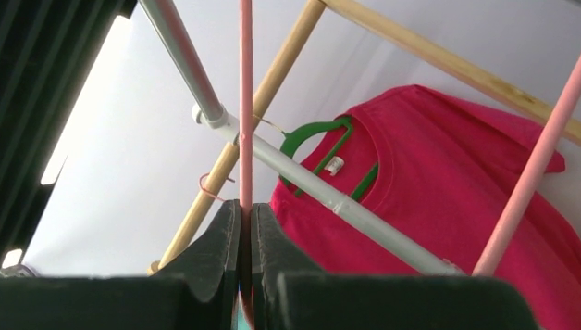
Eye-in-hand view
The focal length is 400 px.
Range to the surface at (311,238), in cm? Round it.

53

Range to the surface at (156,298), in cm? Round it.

4

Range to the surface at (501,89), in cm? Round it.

51

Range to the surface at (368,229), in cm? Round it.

40

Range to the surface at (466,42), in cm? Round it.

65

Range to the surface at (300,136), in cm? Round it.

59

